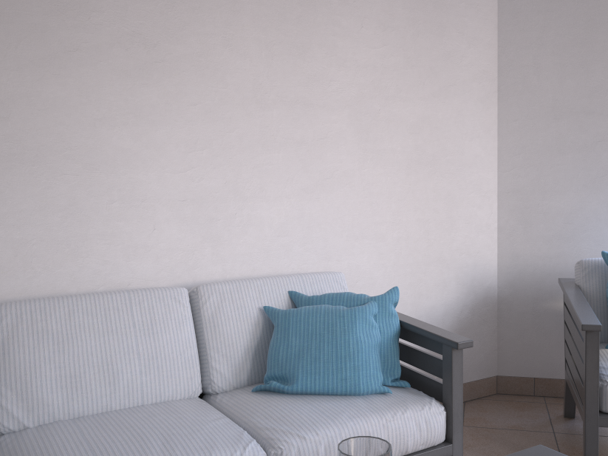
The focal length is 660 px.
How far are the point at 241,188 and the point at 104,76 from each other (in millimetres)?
667

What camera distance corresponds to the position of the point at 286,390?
220cm

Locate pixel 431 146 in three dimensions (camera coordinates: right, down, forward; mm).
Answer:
(618, -393, 3139)

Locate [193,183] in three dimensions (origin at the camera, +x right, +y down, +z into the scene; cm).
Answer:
(-43, -17, 256)

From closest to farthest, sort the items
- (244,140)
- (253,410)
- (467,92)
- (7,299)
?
1. (253,410)
2. (7,299)
3. (244,140)
4. (467,92)

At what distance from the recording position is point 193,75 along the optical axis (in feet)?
8.32

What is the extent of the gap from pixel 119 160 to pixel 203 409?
0.94m

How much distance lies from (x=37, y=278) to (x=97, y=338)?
1.12 feet

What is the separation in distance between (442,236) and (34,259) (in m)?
1.84

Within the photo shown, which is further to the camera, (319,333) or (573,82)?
(573,82)

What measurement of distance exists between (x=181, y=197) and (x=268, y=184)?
376 millimetres

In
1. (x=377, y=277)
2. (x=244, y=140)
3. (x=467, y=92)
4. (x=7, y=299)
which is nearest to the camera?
(x=7, y=299)

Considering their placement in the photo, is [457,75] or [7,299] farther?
[457,75]

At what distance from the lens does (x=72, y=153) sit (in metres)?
2.33

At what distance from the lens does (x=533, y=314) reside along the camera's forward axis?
3.37 m

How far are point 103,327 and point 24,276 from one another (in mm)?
353

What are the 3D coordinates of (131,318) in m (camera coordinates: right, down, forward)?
(-0.58, 0.30, 2.23)

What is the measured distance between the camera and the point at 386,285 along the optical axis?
3.05 m

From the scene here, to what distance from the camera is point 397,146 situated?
3.04m

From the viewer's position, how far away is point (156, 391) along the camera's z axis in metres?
2.20

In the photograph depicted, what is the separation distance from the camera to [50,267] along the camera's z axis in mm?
2319

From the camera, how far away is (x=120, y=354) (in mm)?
2169

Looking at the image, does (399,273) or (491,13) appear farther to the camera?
(491,13)
